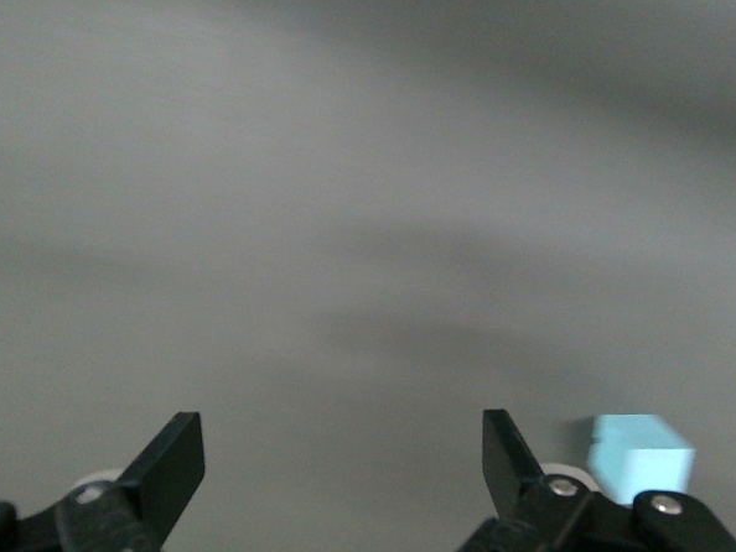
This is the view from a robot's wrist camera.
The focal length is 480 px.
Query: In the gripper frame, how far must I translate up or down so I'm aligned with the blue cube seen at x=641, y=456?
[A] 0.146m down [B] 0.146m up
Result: A
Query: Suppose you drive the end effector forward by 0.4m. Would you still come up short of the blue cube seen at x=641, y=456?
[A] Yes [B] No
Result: B
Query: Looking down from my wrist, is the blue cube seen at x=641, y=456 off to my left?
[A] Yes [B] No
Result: B
